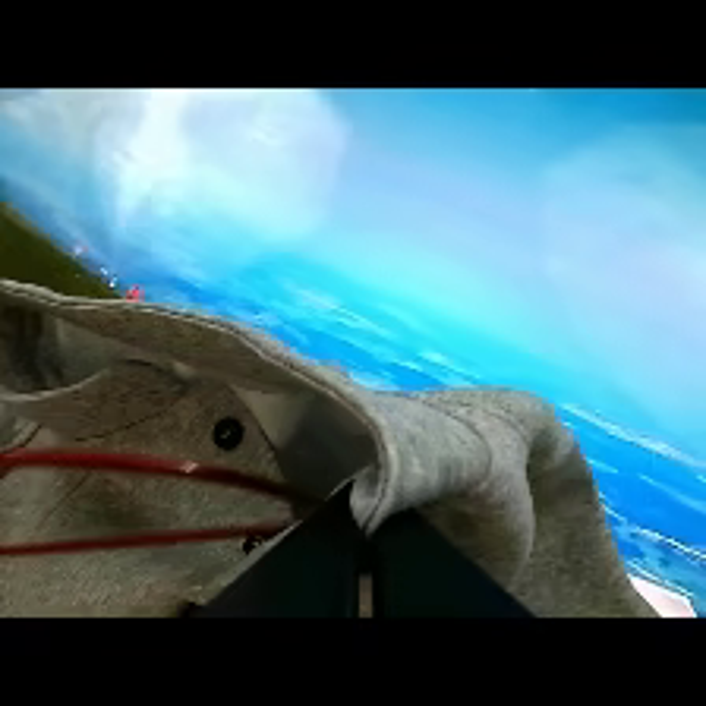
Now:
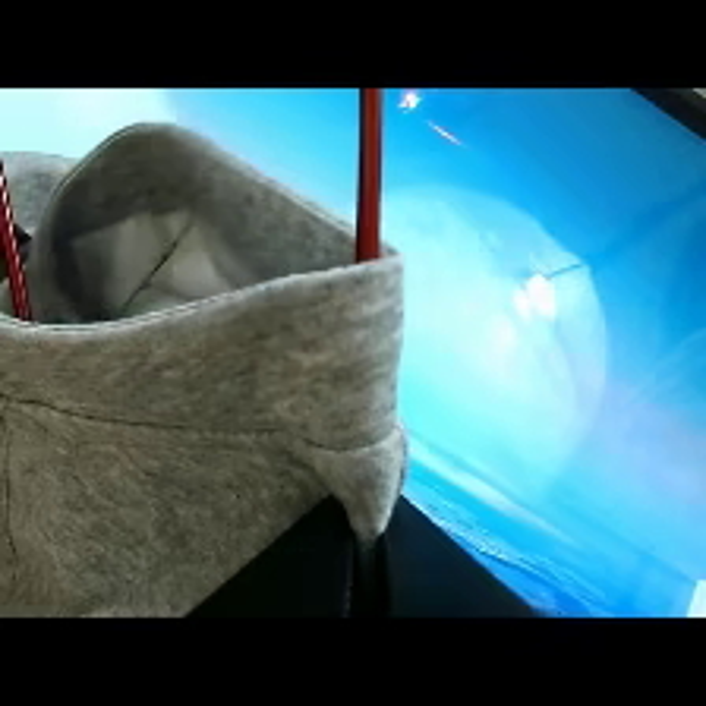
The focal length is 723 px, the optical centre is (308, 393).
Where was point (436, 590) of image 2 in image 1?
on the gripper
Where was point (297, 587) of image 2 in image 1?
on the gripper
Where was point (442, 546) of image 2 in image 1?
on the gripper
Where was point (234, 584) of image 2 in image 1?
on the gripper
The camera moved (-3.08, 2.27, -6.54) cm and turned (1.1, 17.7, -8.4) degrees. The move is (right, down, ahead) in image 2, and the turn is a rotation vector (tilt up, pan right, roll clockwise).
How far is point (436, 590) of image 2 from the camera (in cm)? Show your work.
Same point in image 1: it moves with the camera, so can't triangulate
Depth ~ 11.1 cm
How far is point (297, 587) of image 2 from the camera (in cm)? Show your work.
Same point in image 1: it moves with the camera, so can't triangulate
Depth ~ 11.2 cm
